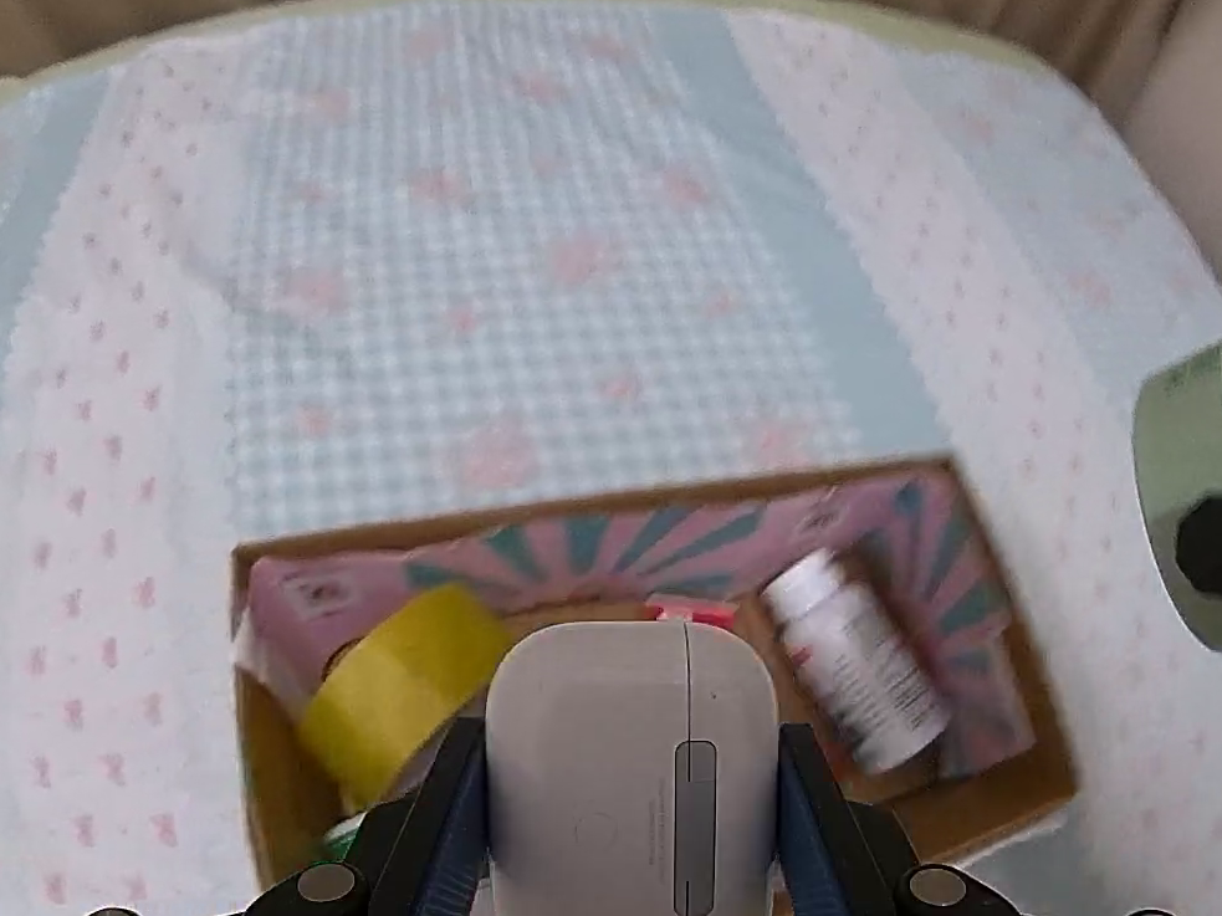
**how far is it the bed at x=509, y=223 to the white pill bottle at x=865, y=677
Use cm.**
approx 36.8 centimeters

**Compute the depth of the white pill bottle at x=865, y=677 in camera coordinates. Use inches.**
About 13.4 inches from the camera.

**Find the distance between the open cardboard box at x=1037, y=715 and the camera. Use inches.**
Estimated at 11.5 inches.

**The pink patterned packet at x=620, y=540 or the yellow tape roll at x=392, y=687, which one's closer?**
The yellow tape roll is closest.

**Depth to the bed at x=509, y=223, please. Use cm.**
That's 47.6 centimeters.

